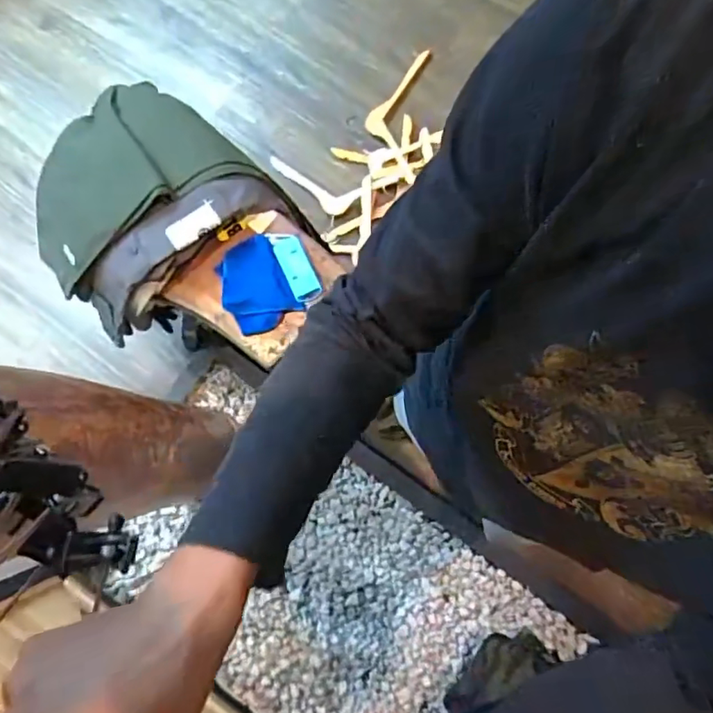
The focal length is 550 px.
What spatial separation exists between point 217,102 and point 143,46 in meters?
0.24

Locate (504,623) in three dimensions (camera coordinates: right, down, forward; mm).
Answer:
(349, 629, 1291)

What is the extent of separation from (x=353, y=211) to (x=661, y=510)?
4.025ft

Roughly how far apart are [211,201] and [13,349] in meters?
0.82

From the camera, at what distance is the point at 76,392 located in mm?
637

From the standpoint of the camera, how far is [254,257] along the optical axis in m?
1.03

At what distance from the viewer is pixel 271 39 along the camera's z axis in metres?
1.57

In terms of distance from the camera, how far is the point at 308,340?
36.4cm

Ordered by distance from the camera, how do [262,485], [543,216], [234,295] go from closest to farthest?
[543,216], [262,485], [234,295]

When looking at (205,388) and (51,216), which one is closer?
(51,216)

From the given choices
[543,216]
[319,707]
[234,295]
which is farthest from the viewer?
[319,707]

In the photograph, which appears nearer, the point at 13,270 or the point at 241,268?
the point at 241,268

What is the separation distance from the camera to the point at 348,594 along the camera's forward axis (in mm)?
1308

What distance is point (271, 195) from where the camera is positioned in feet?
3.46

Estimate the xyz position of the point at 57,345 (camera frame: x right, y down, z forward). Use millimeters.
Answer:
(-796, -29, 1459)

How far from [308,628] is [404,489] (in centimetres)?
39.1

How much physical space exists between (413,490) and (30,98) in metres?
1.54

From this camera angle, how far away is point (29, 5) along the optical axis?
160.6cm

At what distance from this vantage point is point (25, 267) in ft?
4.91

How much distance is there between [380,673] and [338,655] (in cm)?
10.7

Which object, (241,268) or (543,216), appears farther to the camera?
(241,268)

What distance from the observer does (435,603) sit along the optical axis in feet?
4.28

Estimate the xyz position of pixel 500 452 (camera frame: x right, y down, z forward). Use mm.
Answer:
(120, 80, 458)
